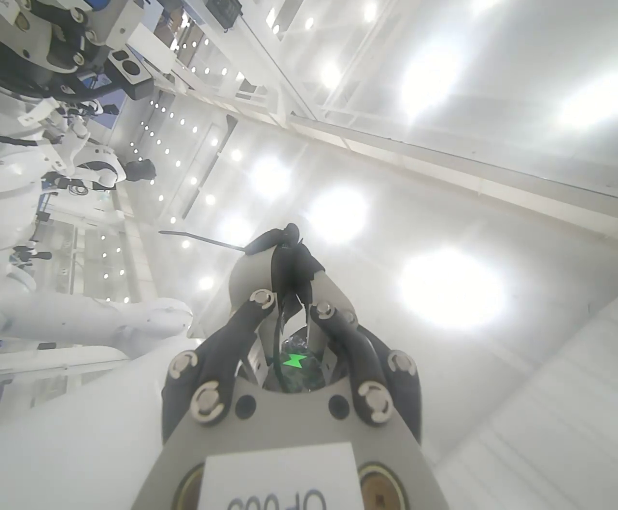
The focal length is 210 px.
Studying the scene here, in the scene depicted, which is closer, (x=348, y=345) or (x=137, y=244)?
(x=348, y=345)

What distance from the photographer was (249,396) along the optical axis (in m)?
0.068

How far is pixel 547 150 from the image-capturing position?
1.685 metres

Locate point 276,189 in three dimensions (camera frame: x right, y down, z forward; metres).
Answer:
(-0.360, -1.138, 3.801)

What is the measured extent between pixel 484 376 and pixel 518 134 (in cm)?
207.7

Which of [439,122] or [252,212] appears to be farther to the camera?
[252,212]

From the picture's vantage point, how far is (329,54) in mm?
3598

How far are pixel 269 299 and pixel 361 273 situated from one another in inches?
104.04

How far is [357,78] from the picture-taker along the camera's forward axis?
10.474ft

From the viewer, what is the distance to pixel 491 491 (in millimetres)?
1324

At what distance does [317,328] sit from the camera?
3.81 inches

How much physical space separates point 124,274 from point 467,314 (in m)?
6.555

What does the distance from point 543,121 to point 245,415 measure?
2958 millimetres

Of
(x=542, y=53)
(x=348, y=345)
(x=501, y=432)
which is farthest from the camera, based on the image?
(x=542, y=53)

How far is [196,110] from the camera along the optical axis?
20.016 feet

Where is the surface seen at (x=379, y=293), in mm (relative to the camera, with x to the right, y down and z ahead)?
(919, 448, 2407)

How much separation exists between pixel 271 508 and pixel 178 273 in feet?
18.013

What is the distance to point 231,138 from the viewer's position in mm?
5143

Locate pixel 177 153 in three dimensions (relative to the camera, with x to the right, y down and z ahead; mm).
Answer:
(-3430, -2861, 6163)

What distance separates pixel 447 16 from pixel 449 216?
2551mm

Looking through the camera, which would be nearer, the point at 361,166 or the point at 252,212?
the point at 361,166

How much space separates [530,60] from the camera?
2.038 m

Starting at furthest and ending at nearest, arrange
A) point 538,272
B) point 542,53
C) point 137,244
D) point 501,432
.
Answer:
point 137,244 > point 542,53 > point 538,272 > point 501,432
